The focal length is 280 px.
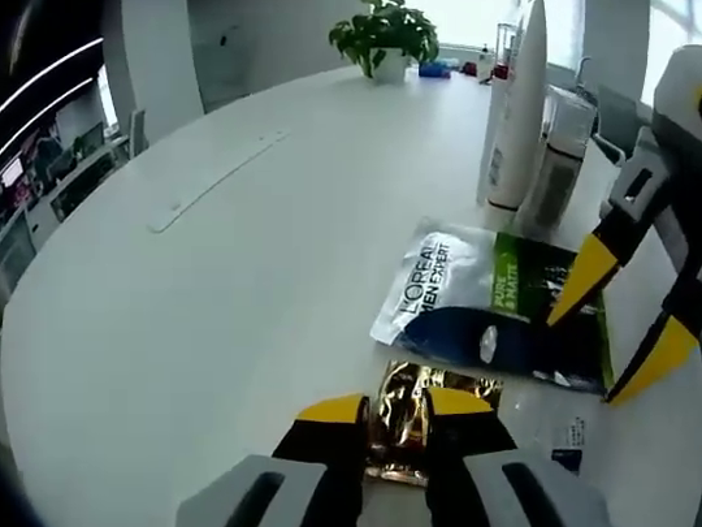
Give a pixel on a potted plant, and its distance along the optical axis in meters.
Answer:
(384,35), 0.640 meters

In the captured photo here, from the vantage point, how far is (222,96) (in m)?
2.60

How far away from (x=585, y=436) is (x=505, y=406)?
0.06 m

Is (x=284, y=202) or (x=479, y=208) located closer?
(x=479, y=208)

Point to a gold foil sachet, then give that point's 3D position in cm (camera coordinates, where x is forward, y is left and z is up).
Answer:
(419,420), at (11.6, -3.1, -7.7)

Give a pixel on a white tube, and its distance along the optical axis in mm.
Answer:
(518, 100), 119 mm

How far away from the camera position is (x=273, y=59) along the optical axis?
7.129 ft

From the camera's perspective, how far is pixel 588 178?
26.4cm

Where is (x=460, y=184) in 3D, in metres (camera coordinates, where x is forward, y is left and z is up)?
(0.261, -0.113, 0.083)

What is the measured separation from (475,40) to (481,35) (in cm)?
7.9

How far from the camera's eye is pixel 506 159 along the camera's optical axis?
150mm

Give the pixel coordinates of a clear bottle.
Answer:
[557,159]

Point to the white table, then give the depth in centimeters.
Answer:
(221, 276), 20.4 centimeters

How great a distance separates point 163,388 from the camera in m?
0.14

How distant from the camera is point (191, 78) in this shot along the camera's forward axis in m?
1.96

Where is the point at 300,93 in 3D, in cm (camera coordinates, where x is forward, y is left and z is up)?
(75.2, 17.5, 54.1)

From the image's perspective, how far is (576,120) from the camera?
11.5 centimetres

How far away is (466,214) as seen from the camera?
22.5 centimetres

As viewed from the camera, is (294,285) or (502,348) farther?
(294,285)

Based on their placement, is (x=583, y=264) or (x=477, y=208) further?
(x=477, y=208)

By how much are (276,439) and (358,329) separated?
80mm

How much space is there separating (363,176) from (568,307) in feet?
0.79
